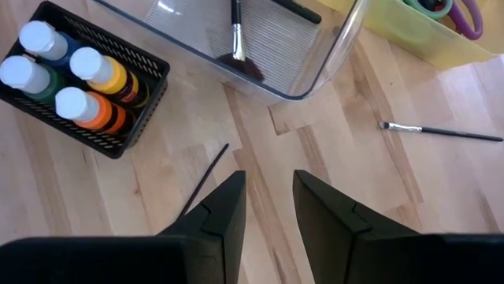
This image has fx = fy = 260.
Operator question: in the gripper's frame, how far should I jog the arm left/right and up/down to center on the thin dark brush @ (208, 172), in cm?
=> Shift 6.3 cm left and 8.8 cm down.
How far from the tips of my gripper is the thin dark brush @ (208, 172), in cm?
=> About 20.9 cm straight-line.
